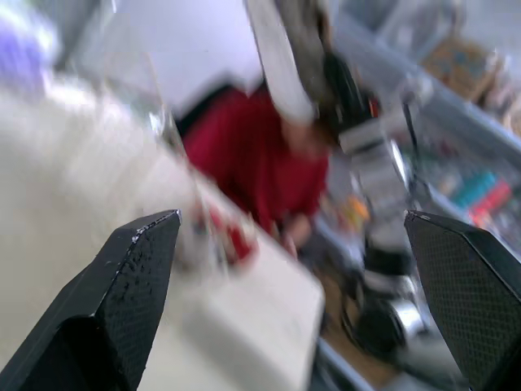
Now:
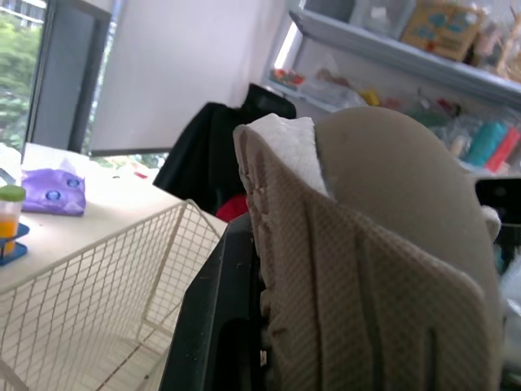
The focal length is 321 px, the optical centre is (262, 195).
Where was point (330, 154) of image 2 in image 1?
moved
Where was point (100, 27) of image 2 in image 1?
out of view
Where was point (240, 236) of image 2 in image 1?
on the gripper
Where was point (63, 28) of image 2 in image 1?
out of view
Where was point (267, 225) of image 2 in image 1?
moved
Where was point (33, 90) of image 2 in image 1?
out of view
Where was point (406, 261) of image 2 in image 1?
on the gripper
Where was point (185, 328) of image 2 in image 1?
on the gripper
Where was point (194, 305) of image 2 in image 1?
on the gripper
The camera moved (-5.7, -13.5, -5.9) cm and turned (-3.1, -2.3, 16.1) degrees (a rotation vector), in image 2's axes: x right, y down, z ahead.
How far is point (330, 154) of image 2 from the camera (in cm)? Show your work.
Match in image 1: it moved, so can't triangulate
Depth by eye: about 6.4 cm
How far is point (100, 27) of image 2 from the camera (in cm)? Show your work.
Match in image 1: out of view, so can't triangulate
Depth by eye: about 90.1 cm
